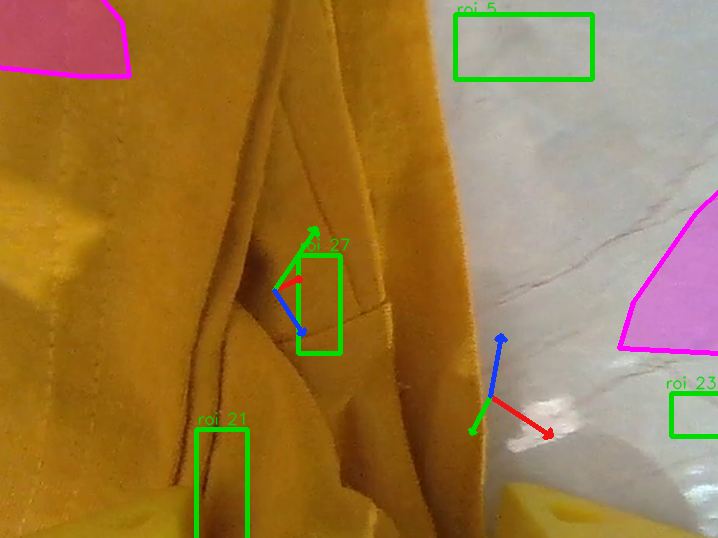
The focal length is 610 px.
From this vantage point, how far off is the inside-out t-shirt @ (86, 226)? Along the camera's viewing axis, the inside-out t-shirt @ (86, 226) is 0.098 m out.
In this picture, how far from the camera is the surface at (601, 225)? The surface at (601, 225) sits 0.106 m from the camera.
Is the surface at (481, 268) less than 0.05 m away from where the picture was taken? No
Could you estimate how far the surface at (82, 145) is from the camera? Along the camera's viewing axis, the surface at (82, 145) is 0.096 m out.
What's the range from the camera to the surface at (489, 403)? The surface at (489, 403) sits 0.112 m from the camera.
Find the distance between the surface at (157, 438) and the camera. The camera sees the surface at (157, 438) at a depth of 0.100 m.
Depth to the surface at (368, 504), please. The camera is separated from the surface at (368, 504) by 0.087 m.
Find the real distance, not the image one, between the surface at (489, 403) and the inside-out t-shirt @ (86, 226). As the crow flies, the surface at (489, 403) to the inside-out t-shirt @ (86, 226) is 0.077 m.
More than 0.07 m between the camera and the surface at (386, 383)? Yes
